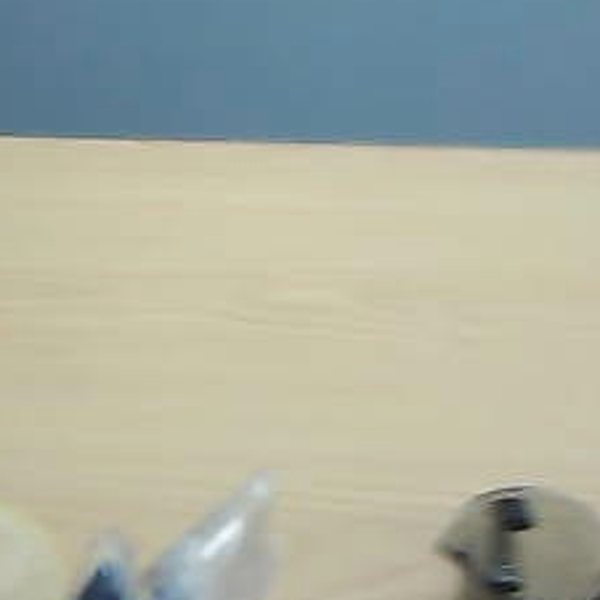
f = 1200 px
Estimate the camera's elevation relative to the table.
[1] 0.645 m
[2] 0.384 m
2
